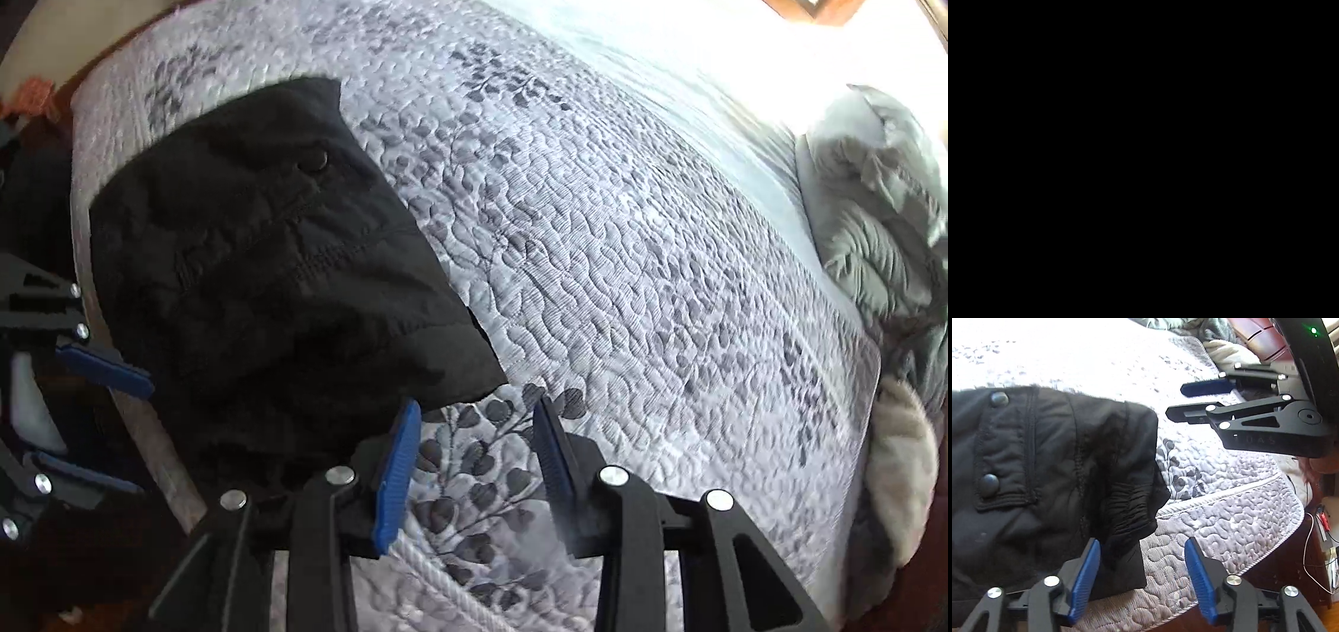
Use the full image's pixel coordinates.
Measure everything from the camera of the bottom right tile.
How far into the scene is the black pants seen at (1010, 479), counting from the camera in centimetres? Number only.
12.9
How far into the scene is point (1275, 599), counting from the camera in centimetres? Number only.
5.8
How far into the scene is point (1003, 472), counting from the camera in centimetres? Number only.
12.7
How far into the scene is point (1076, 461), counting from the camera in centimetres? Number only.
15.8
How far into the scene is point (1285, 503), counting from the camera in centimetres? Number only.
50.7
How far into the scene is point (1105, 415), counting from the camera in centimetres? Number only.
16.6
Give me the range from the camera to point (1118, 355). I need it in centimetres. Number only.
47.1
